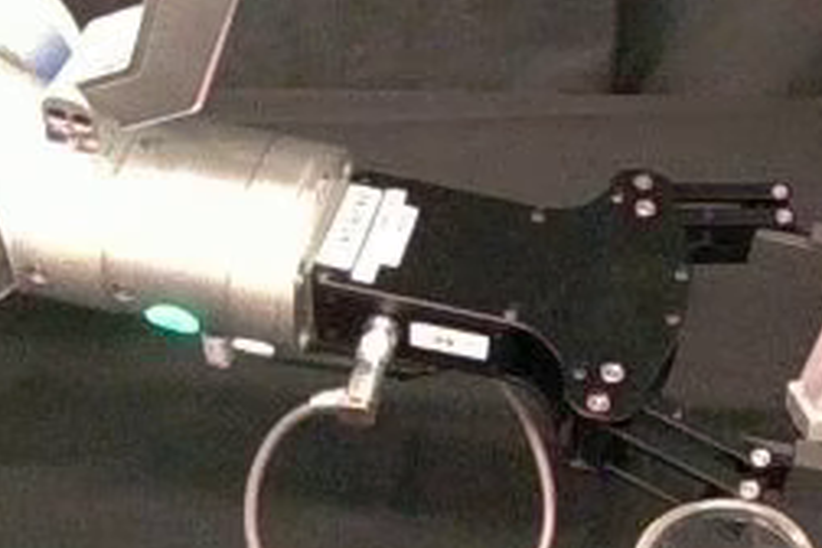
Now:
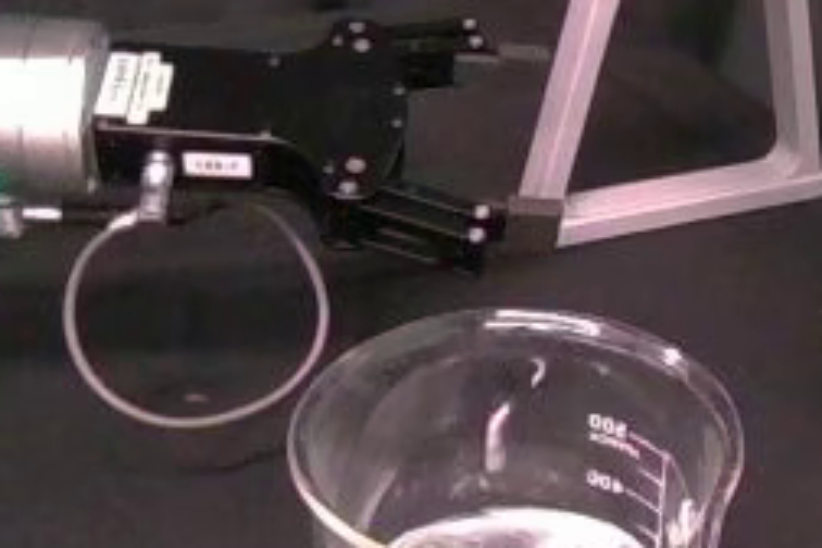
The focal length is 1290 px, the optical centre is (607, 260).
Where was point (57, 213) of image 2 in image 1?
[269, 350]
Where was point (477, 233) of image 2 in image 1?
[751, 486]
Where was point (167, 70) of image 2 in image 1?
[411, 214]
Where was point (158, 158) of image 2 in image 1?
[380, 325]
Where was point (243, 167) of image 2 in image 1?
[478, 349]
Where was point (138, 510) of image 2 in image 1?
out of view
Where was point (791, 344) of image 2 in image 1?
out of view
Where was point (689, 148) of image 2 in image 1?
out of view
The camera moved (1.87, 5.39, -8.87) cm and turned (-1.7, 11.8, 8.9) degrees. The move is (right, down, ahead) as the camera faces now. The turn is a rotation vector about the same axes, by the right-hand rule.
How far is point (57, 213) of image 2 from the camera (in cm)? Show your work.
In image 1: (269, 350)
Lens distortion: small
With the camera's turn undone = (269, 350) rotated by (1.7, -11.8, -8.9) degrees = (-16, 394)
Disparity in y = 394 − 213 = 181 px
Pixels from centre = 394 − 260 = 134 px
Depth = (focal length × move down − pixels from centre × move ahead) / disparity = (1290 × 5.39 − 134 × (-8.87)) / 181 = (6953.1 − (-1188.58)) / 181 = 8141.68 / 181 = 45.0 cm
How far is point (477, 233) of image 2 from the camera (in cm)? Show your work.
In image 1: (751, 486)
Lens distortion: small
With the camera's turn undone = (751, 486) rotated by (1.7, -11.8, -8.9) degrees = (515, 442)
Disparity in y = 442 − 233 = 209 px
Pixels from centre = 442 − 260 = 182 px
Depth = (focal length × move down − pixels from centre × move ahead) / disparity = (1290 × 5.39 − 182 × (-8.87)) / 209 = (6953.1 − (-1614.34)) / 209 = 8567.44 / 209 = 41.0 cm
